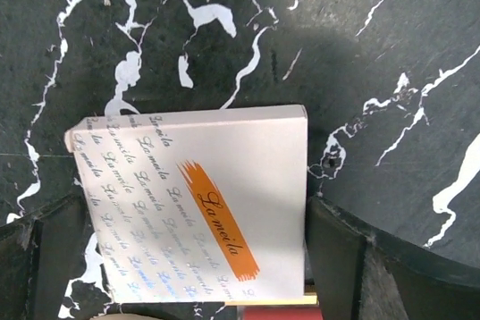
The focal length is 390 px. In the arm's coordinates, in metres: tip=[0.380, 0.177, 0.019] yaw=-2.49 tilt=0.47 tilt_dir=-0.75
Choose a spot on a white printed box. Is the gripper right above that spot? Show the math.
White printed box: at (193, 175)
Spot straight below the gripper: (191, 203)
Gap right in the image ~ 0.003 m
Gap up in the image ~ 0.017 m
Image right, in the arm's axes = (cos(yaw), sin(yaw)) = (cos(-2.49), sin(-2.49)) = (-0.795, -0.606)
Image up, in the arm's axes = (-sin(yaw), cos(yaw)) = (0.606, -0.795)
Move = gap right * image right + gap up * image up = 0.003 * (-0.795, -0.606) + 0.017 * (0.606, -0.795) = (0.008, -0.015) m
Goal = tip + move = (0.380, 0.177) + (0.008, -0.015) = (0.388, 0.162) m
Distance to move = sqrt(0.008**2 + (-0.015)**2) = 0.017 m
Lined up (within 0.02 m)? 0.017 < 0.02, so yes
